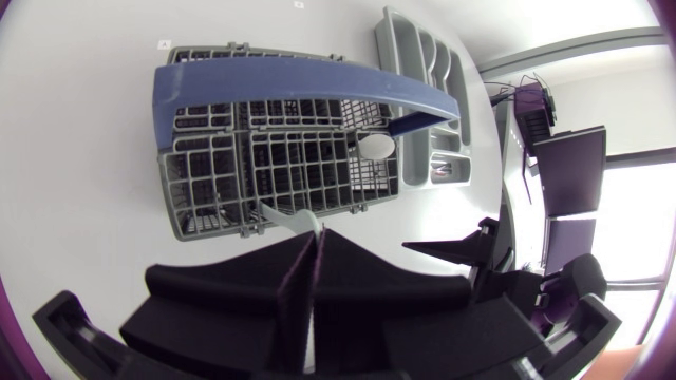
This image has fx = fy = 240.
Input: So how far away from us is pixel (351, 200) in this picture? In cm, please.
Output: 21.6
Input: Out of pixel (281, 145) and pixel (170, 249), which is closer in?
Output: pixel (281, 145)
Input: Camera-to-pixel (257, 91) range? In cm, please.
Output: 8.4
Input: Tell me how far it is between pixel (281, 145) and pixel (351, 200). In cm, please.
Output: 8.0
Input: Relative to the camera, is pixel (416, 75) farther off than pixel (267, 38)? Return a boolean.
Output: true
Input: is the camera less than 70 cm away from pixel (307, 19)
Return a boolean.
Output: true
Input: So how far is pixel (267, 38) from pixel (170, 249)? In cm, please.
Output: 31.6
